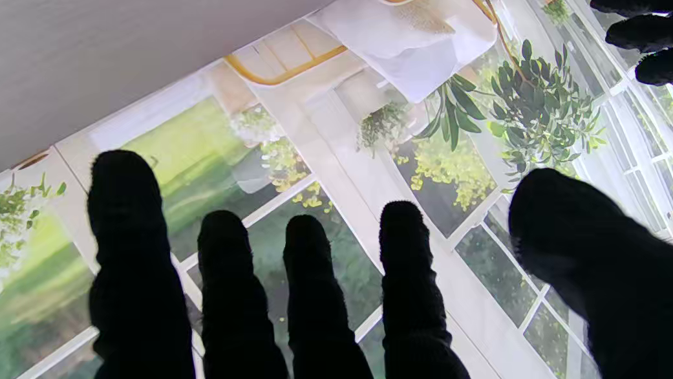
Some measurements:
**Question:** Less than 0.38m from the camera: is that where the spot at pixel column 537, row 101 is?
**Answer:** no

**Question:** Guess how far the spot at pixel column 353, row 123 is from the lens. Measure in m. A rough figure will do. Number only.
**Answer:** 0.55

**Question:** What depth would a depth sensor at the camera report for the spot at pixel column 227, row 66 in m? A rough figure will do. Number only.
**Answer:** 0.52

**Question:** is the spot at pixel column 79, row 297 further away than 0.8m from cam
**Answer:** no

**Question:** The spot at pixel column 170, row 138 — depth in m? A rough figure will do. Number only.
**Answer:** 0.47

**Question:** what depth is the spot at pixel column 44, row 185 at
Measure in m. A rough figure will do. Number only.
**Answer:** 0.42

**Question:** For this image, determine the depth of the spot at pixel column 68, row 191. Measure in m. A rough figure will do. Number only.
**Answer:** 0.43

